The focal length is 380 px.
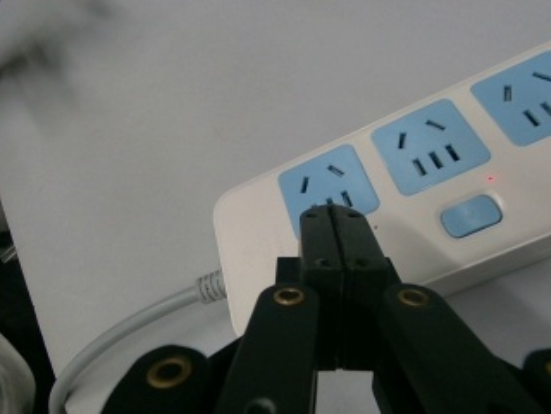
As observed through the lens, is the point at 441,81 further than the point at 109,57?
No

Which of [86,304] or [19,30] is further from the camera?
[19,30]

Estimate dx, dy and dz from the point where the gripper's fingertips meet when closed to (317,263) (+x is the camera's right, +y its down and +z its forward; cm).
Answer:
(-0.5, 0.5, -3.4)

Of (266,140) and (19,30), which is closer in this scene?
(266,140)

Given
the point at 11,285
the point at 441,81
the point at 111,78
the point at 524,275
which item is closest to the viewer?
the point at 524,275

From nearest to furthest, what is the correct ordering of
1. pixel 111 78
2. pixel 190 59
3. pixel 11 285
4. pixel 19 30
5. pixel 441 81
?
1. pixel 441 81
2. pixel 190 59
3. pixel 111 78
4. pixel 11 285
5. pixel 19 30

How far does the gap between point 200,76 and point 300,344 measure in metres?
0.24

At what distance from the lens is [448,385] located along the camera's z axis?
0.05 metres

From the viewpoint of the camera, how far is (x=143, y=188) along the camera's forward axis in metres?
0.23

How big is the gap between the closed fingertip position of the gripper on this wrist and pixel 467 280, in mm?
58

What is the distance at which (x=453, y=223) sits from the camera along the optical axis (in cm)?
12.2

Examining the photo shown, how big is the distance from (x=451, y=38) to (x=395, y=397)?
0.19 meters

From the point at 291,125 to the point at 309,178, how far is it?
0.07 meters

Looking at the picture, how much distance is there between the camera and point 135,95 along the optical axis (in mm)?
285

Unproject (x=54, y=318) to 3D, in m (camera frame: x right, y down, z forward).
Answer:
(-0.124, 0.063, 0.215)

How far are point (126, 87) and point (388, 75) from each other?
0.666ft

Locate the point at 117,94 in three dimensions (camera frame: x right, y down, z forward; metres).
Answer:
(-0.123, -0.088, 0.297)

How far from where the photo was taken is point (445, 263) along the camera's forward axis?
0.12 meters

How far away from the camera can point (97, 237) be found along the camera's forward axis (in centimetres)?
23.1

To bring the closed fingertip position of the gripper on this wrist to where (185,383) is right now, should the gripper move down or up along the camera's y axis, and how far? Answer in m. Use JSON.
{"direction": "down", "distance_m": 0.019}

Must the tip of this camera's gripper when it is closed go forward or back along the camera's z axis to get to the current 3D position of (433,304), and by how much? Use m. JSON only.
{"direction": "back", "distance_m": 0.046}

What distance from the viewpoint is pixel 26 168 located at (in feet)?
0.98

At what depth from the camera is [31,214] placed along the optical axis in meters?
0.27

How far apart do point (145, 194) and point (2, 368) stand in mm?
231

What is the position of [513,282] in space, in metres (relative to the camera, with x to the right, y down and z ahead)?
(0.087, 0.027, 0.133)

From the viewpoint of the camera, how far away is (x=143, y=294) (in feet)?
0.65

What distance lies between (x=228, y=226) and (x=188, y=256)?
51mm
